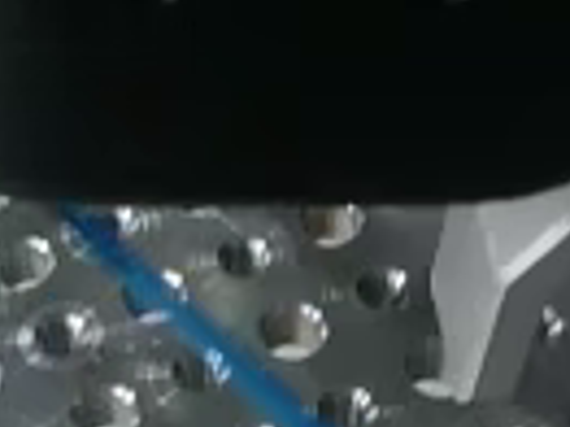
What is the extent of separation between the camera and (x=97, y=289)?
0.185 m

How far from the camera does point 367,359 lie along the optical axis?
179 mm

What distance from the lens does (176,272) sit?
188mm

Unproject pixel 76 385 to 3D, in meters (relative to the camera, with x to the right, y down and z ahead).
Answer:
(-0.028, 0.023, 0.176)

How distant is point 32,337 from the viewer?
0.180 metres

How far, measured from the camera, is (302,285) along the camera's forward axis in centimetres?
18.7

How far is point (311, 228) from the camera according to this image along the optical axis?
192mm

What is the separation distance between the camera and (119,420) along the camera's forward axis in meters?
0.173

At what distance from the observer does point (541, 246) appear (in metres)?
0.148

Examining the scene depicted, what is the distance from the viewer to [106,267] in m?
0.188
